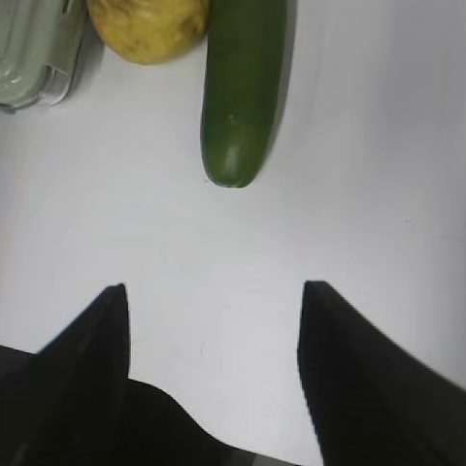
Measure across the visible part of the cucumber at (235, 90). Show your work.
Real span: about 4.4 cm
Endpoints: (204, 88), (278, 95)
Span in the image = sqrt((278 - 204)^2 + (95 - 88)^2) = 74 px
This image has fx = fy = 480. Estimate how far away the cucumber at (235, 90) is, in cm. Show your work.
Distance from the camera = focal length * real span / span in the image = 480 * 4.4 / 74 = 28.5 cm
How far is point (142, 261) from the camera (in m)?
0.32
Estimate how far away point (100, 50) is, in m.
0.34
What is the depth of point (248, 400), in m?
0.30
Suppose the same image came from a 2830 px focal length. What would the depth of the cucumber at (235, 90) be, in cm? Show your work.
Distance from the camera = focal length * real span / span in the image = 2830 * 4.4 / 74 = 168.3 cm
